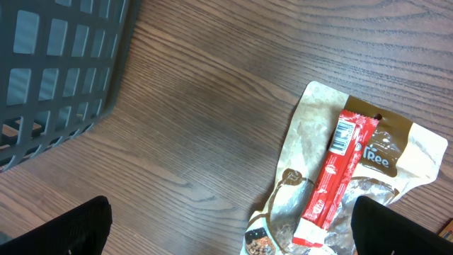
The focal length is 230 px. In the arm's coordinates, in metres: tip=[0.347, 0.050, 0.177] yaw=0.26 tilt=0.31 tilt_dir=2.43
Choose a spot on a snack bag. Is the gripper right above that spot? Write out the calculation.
Snack bag: pixel (398, 163)
Where the gripper would land: (254, 126)
Error right in the picture ~ 0.146 m
Error up in the picture ~ -0.026 m
Picture right, in the arm's axes = (cos(yaw), sin(yaw)) = (cos(0.26), sin(0.26)) = (0.966, 0.257)
Picture up, in the arm's axes = (-sin(yaw), cos(yaw)) = (-0.257, 0.966)
Move = error right * picture right + error up * picture up = 0.146 * (0.966, 0.257) + (-0.026) * (-0.257, 0.966) = (0.148, 0.012) m
Goal = tip + move = (0.347, 0.050) + (0.148, 0.012) = (0.495, 0.062) m
Length of the move = sqrt(0.148**2 + 0.012**2) = 0.148 m
Lined up (within 0.02 m)? 0.148 >= 0.02, so no
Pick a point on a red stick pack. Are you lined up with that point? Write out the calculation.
Red stick pack: pixel (356, 127)
Where the gripper would land: (254, 126)
Error right in the picture ~ 0.097 m
Error up in the picture ~ 0.011 m
Picture right, in the arm's axes = (cos(yaw), sin(yaw)) = (cos(0.26), sin(0.26)) = (0.966, 0.257)
Picture up, in the arm's axes = (-sin(yaw), cos(yaw)) = (-0.257, 0.966)
Move = error right * picture right + error up * picture up = 0.097 * (0.966, 0.257) + 0.011 * (-0.257, 0.966) = (0.091, 0.036) m
Goal = tip + move = (0.347, 0.050) + (0.091, 0.036) = (0.438, 0.086) m
Length of the move = sqrt(0.091**2 + 0.036**2) = 0.098 m
Lined up (within 0.02 m)? 0.098 >= 0.02, so no
